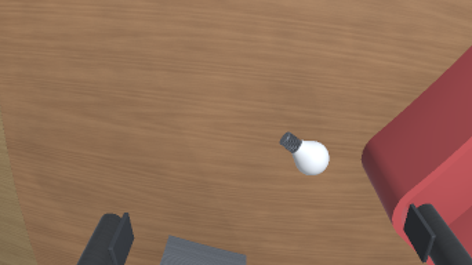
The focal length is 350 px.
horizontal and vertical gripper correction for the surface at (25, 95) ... 198 millimeters to the left, 4 millimeters up
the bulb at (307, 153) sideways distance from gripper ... 35 millimeters to the right
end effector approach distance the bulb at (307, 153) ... 118 millimeters
